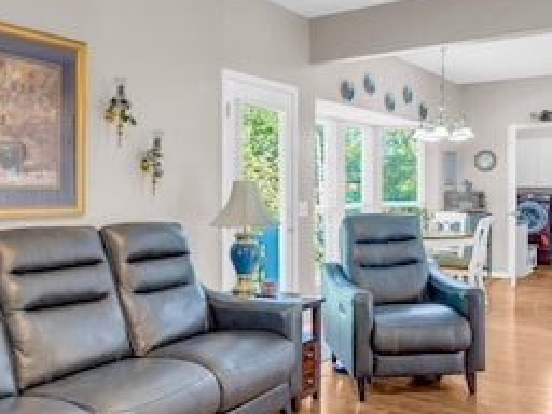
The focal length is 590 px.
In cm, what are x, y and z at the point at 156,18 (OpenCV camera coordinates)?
(-72, -116, 358)

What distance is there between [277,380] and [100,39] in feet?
6.74

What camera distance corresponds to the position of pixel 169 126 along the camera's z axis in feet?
12.0

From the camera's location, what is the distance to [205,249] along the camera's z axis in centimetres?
397

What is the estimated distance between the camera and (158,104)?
141 inches

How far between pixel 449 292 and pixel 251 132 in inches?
73.3

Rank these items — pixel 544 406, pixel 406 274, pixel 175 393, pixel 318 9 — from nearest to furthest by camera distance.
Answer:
pixel 175 393 < pixel 544 406 < pixel 406 274 < pixel 318 9

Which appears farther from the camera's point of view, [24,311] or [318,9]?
[318,9]

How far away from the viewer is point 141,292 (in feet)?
9.79

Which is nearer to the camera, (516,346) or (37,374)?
(37,374)

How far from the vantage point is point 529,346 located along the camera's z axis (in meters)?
4.54

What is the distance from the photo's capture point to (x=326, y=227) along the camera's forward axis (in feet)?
20.2

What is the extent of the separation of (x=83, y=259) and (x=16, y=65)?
38.7 inches

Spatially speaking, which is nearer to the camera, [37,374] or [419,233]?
[37,374]

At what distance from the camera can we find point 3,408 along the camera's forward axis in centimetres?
212

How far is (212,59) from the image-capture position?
3.98 meters

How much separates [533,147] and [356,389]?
6.63 metres

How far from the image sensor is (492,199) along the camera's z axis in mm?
8056

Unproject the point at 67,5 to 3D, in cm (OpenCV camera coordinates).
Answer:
(-108, -106, 309)

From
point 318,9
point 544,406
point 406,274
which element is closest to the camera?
point 544,406

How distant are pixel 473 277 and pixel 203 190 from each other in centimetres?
316

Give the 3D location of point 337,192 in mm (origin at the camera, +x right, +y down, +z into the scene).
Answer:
(672, -159, 6263)

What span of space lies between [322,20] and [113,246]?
2.86 meters
